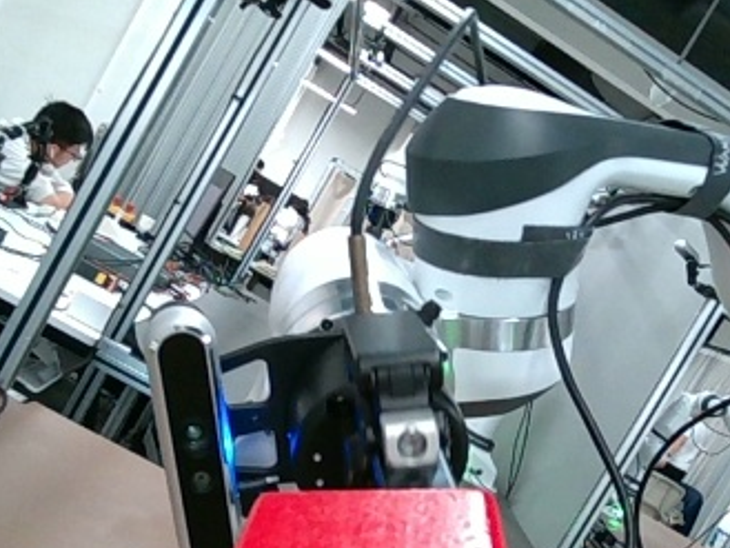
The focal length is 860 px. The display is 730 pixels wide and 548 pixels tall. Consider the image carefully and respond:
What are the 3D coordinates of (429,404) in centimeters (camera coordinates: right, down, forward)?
(2.4, 4.8, 30.8)

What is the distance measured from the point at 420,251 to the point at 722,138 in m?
0.191

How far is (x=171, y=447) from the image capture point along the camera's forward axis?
31.9cm

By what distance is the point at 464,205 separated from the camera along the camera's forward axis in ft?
1.547

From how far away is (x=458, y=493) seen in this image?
166mm

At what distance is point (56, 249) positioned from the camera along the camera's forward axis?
1401 millimetres

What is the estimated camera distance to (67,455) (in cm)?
128.0

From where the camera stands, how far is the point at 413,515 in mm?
159

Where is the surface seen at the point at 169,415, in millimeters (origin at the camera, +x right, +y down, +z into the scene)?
(-72, 53, 318)

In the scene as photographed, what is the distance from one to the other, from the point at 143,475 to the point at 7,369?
0.931 feet

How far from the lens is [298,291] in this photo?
1.493ft

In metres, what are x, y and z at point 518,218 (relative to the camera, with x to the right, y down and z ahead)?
(0.083, -0.029, 0.468)

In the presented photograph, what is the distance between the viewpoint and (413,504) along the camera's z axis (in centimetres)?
16.4

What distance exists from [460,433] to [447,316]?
0.157 metres

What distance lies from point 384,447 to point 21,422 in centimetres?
115.2

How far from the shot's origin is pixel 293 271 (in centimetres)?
48.3
